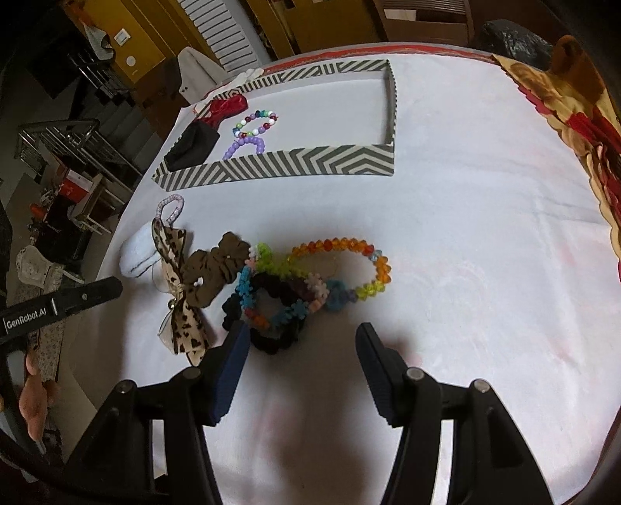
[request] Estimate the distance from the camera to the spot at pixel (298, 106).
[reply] Approx. 290 millimeters.
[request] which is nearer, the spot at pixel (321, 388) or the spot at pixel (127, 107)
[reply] The spot at pixel (321, 388).
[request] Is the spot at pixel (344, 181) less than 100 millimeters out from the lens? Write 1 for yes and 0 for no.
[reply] 0
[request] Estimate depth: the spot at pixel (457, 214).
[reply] Approx. 160 millimeters.
